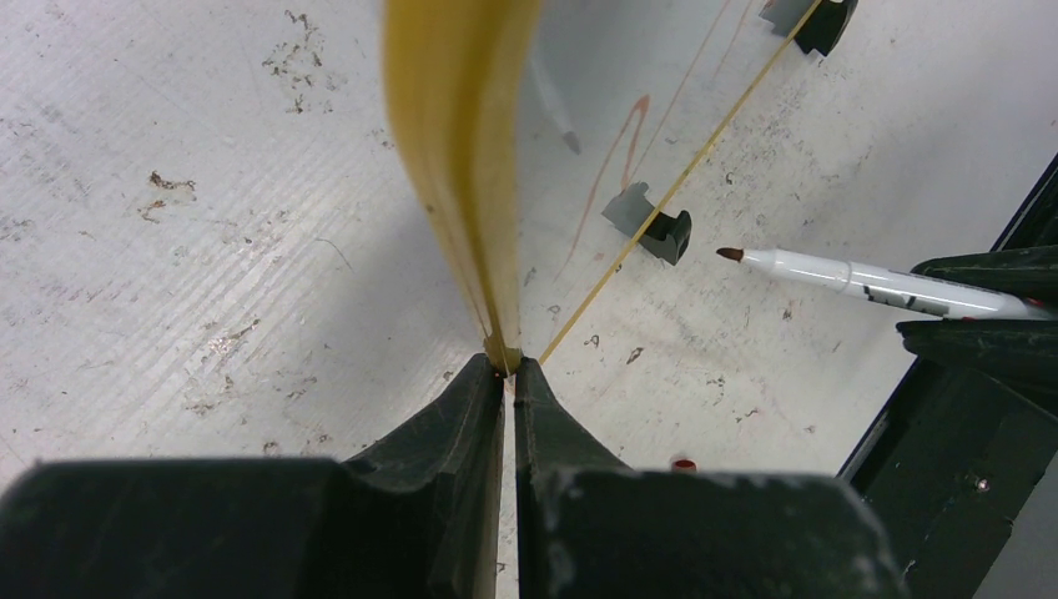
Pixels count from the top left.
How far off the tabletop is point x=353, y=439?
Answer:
It's 0.0 centimeters up.
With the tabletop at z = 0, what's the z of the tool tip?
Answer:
The drop is 8.8 centimeters.
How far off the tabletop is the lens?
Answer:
The camera is at 23.0 centimeters.
